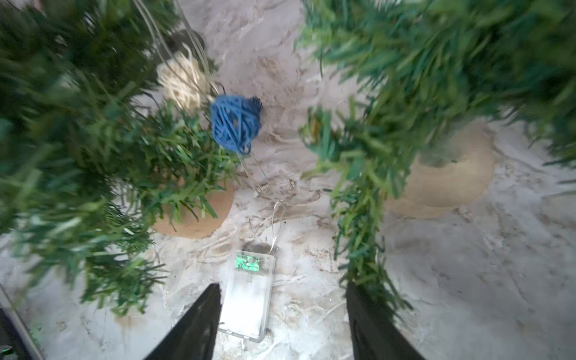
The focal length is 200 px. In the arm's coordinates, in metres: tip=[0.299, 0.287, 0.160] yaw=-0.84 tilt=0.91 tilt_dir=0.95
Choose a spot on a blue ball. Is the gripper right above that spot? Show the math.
Blue ball: at (235, 111)
Spot straight below the gripper: (319, 283)
Gap right in the picture ≈ -0.023 m
Gap up in the picture ≈ 0.087 m
Picture right, in the arm's axes = (cos(yaw), sin(yaw)) = (cos(-0.84), sin(-0.84)) = (0.667, -0.745)
Picture up, in the arm's axes = (-sin(yaw), cos(yaw)) = (0.745, 0.667)
Move = gap right × picture right + gap up × picture up = -0.023 × (0.667, -0.745) + 0.087 × (0.745, 0.667) = (0.049, 0.075) m
Target = tip + move = (0.299, 0.287) + (0.049, 0.075) = (0.348, 0.362) m
Length of the move = √(0.049² + 0.075²) = 0.090 m
Lined up (within 0.02 m)? 0.090 ≥ 0.02, so no
